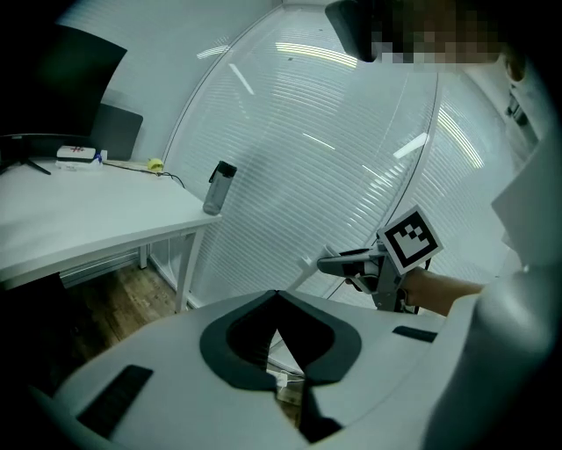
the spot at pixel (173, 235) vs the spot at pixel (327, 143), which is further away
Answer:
spot at pixel (327, 143)
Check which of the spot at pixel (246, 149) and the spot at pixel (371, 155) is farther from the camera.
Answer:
spot at pixel (246, 149)
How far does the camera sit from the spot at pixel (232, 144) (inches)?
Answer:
20.5
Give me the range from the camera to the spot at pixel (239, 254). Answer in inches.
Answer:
24.0
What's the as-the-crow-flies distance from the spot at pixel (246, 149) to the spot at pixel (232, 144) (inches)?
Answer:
3.3
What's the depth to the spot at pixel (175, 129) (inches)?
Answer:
21.5
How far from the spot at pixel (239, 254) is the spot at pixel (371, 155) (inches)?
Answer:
27.3
